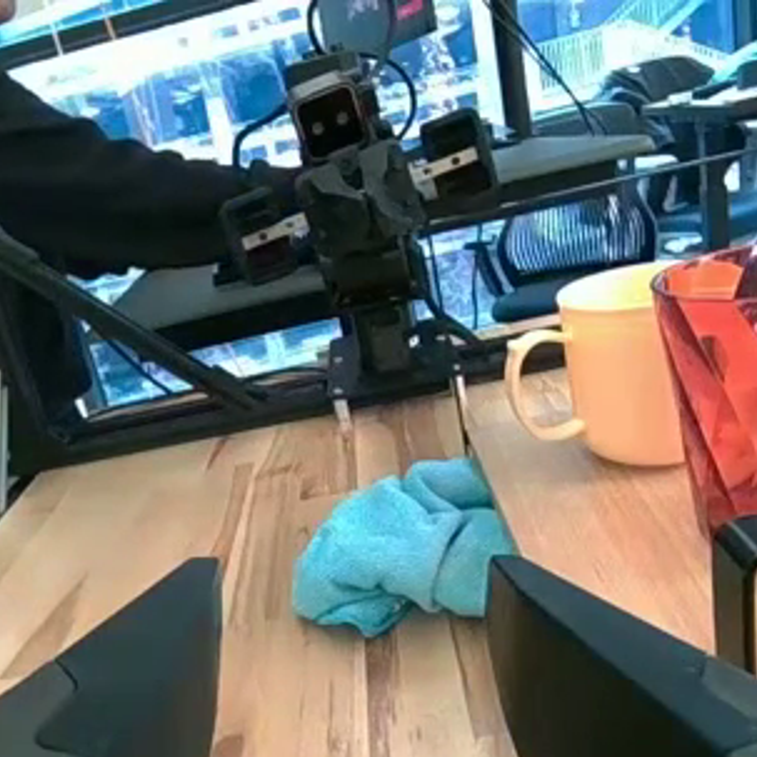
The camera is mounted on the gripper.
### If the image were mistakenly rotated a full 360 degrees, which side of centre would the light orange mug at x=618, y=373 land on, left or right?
right

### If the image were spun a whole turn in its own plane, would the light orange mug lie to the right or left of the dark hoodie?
right

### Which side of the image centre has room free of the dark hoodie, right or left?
right

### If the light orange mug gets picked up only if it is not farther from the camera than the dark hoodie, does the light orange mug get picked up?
yes

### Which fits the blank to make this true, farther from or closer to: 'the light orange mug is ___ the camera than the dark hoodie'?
closer to

